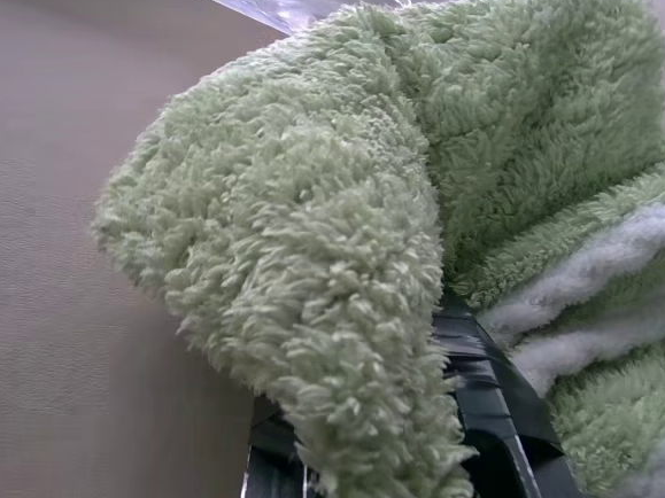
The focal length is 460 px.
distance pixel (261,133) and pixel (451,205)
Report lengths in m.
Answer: 0.040 metres.
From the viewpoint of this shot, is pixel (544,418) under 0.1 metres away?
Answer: Yes.
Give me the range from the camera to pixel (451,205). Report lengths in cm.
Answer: 8.4 centimetres.
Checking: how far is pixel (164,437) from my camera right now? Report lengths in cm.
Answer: 9.3 centimetres.
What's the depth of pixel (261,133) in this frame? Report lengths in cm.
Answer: 6.2 centimetres.
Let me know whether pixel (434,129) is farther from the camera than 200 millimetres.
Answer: No.
